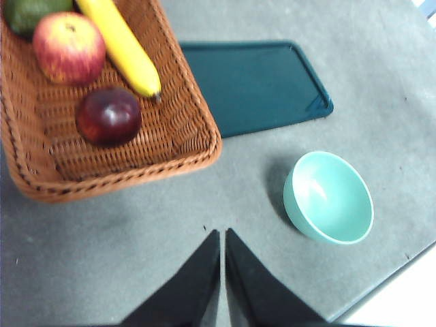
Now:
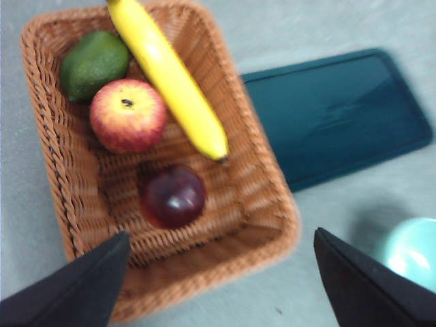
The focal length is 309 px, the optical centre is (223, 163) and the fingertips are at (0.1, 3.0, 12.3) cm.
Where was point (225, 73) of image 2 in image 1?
[161, 26]
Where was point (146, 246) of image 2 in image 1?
[82, 165]
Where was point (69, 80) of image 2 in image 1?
[14, 10]
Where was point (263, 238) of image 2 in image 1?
[191, 154]
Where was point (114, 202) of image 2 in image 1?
[50, 125]
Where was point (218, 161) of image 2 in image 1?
[152, 97]
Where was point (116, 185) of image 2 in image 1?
[54, 112]
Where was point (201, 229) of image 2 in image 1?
[136, 155]
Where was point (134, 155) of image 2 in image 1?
[73, 89]
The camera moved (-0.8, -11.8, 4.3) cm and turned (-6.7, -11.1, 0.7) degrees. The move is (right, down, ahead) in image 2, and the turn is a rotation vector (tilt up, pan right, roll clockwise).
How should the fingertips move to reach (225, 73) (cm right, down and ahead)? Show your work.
Match in image 1: (161, 26)
Lens distortion: small
Without the rotation = (161, 26) rotated by (6.7, 11.1, -0.7) degrees = (218, -16)
Parallax in y = -16 − 73 = -89 px
Pixels from centre = -16 − 163 = -179 px
Depth = (focal length × move down − pixels from centre × move ahead) ÷ parallax = (309 × (-11.8) − (-179) × 4.3) ÷ (-89) = (-3646.2 − (-769.7)) ÷ (-89) = -2876.5 ÷ (-89) = 32.3 cm
Right of the camera = (x − centre x) × depth ÷ focal length = (225 − 223) × 32.3 ÷ 309 = 0.2 cm
Down from the camera = (y − centre y) × depth ÷ focal length = (73 − 163) × 32.3 ÷ 309 = -9.4 cm
Offset = (right, down, depth) − fingertips = (0.2, -9.4, 32.3) − (0.1, 3.0, 12.3) = (0.1, -12.4, 20.0) cm
Would the fingertips close on that exact spot? no
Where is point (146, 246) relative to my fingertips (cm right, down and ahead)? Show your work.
Match in image 1: (82, 165)
Lens distortion: small
Without the rotation = (82, 165) rotated by (6.7, 11.1, -0.7) degrees = (149, 131)
Parallax in y = 131 − 246 = -115 px
Pixels from centre = 131 − 163 = -32 px
Depth = (focal length × move down − pixels from centre × move ahead) ÷ parallax = (309 × (-11.8) − (-32) × 4.3) ÷ (-115) = (-3646.2 − (-137.6)) ÷ (-115) = -3508.6 ÷ (-115) = 30.5 cm
Right of the camera = (x − centre x) × depth ÷ focal length = (146 − 223) × 30.5 ÷ 309 = -7.6 cm
Down from the camera = (y − centre y) × depth ÷ focal length = (246 − 163) × 30.5 ÷ 309 = 8.2 cm
Offset = (right, down, depth) − fingertips = (-7.6, 8.2, 30.5) − (0.1, 3.0, 12.3) = (-7.7, 5.2, 18.2) cm
Would the fingertips close on that exact spot? no
